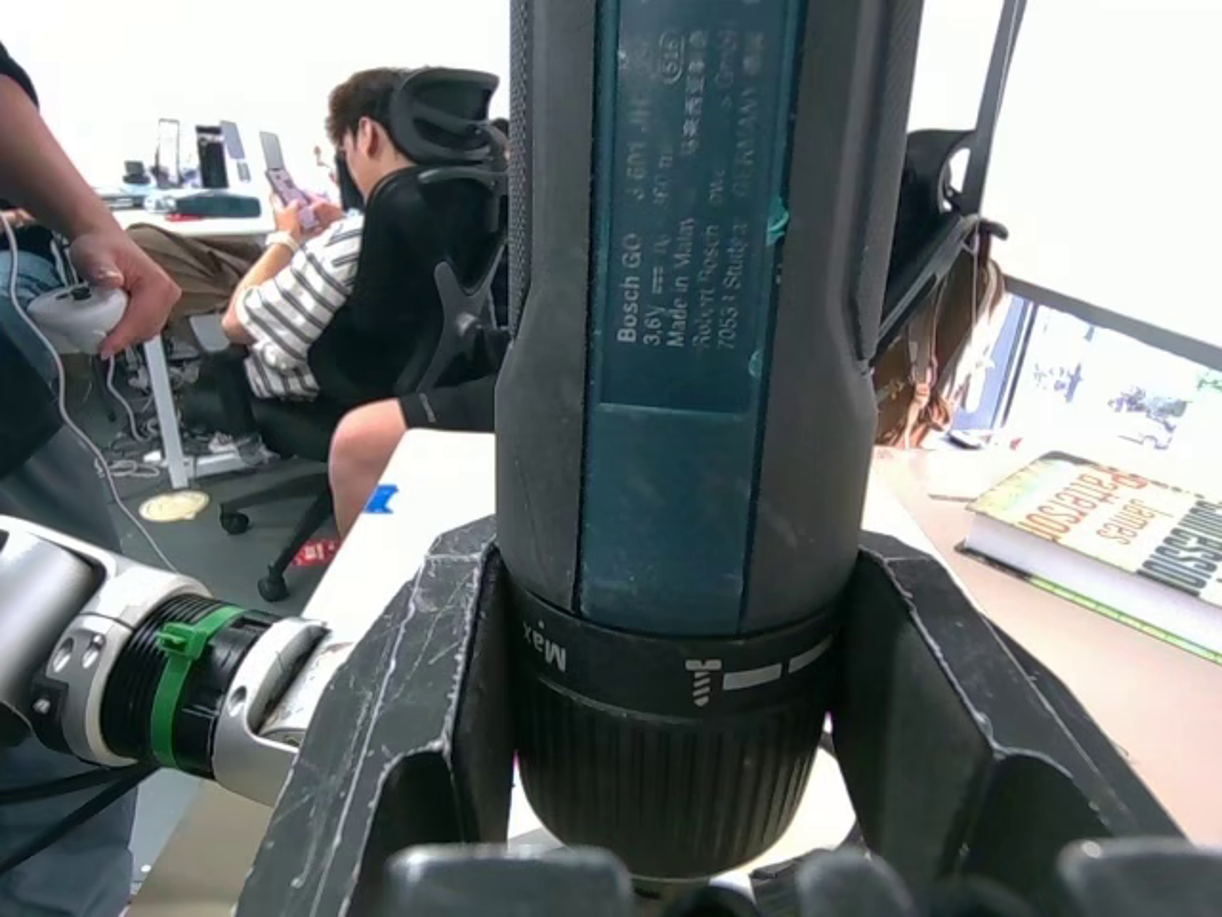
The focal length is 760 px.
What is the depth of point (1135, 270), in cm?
104.2
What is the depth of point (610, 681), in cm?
7.0
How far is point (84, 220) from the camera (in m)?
0.618
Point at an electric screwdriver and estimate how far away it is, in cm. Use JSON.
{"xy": [707, 163], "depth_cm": 5.8}
